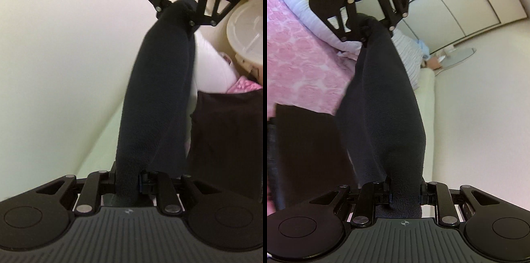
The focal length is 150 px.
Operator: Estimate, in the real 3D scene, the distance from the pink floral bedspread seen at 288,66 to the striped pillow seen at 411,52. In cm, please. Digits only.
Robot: 67.1
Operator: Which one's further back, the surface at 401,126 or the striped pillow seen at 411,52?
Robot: striped pillow seen at 411,52
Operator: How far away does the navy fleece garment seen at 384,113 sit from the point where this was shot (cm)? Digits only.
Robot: 11.8
